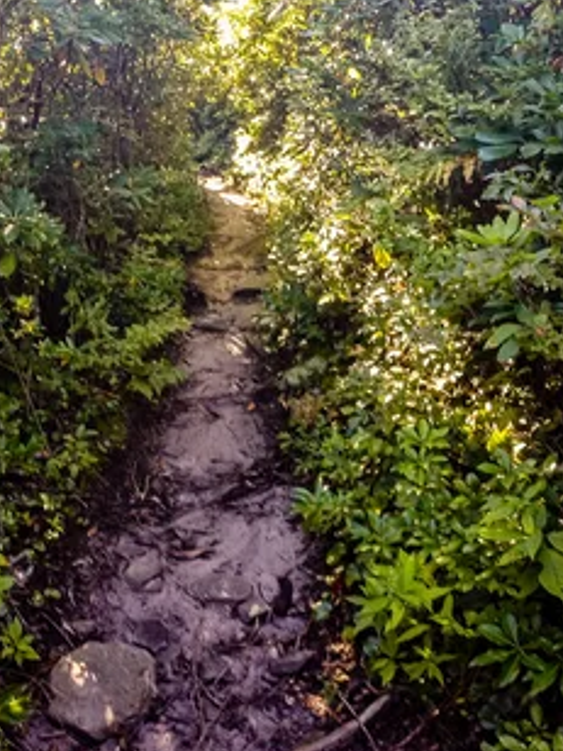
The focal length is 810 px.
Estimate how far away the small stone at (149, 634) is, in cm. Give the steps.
Opposite edges: (124, 633), (171, 633)
True size ≈ 19.2 cm
Size in pixels = 171 - 124 = 47 px
Depth = focal length · true size / size in pixels = 810 · 19.2 / 47 = 330.9 cm
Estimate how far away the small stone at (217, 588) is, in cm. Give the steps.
Opposite edges: (190, 585), (252, 591)
True size ≈ 27.6 cm
Size in pixels = √((252 - 190)² + (591 - 585)²) = 62 px
Depth = focal length · true size / size in pixels = 810 · 27.6 / 62 = 360.6 cm
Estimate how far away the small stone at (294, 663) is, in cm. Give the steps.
Opposite edges: (269, 670), (316, 653)
True size ≈ 19.5 cm
Size in pixels = √((316 - 269)² + (670 - 653)²) = 50 px
Depth = focal length · true size / size in pixels = 810 · 19.5 / 50 = 315.9 cm
